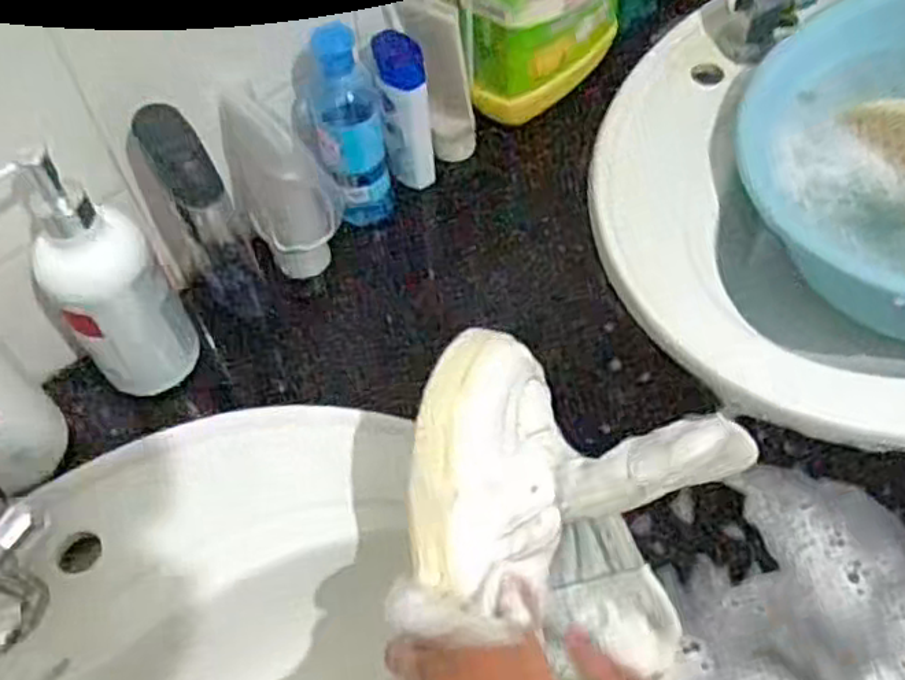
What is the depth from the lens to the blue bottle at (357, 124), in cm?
64.7
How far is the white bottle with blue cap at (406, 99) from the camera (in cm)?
68.4
